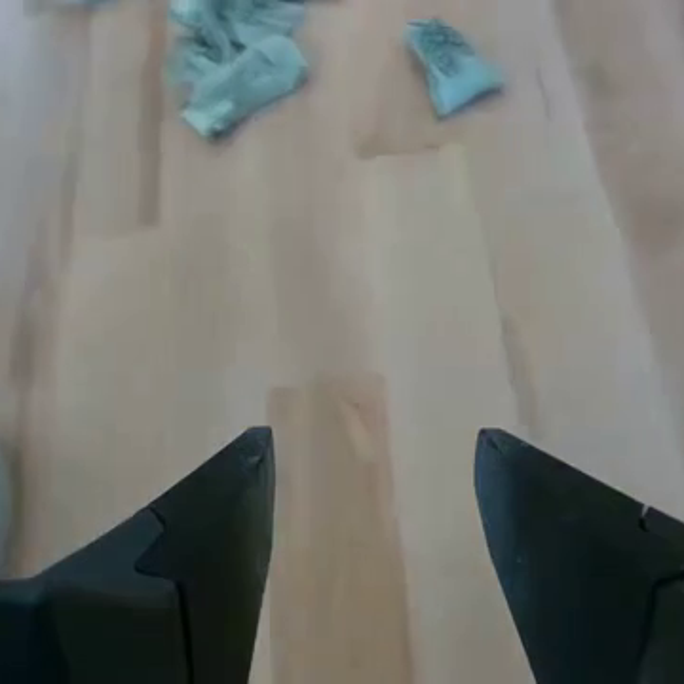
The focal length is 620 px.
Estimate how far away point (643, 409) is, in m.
0.20
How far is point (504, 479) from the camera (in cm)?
9.1
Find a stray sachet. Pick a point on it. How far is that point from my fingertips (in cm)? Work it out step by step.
Where the fingertips would meet: at (378, 455), depth ≈ 11.0 cm
Stray sachet: at (263, 76), depth ≈ 27.3 cm
Ahead = object depth - fingertip depth = 27.3 - 11.0 = 16.3 cm
Right of the fingertips ≈ -3.6 cm
Down from the fingertips ≈ -13.9 cm
Distance = √(ahead² + right² + down²) = √(16.3² + (-3.6)² + (-13.9)²) = 21.7 cm
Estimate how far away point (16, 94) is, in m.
0.31
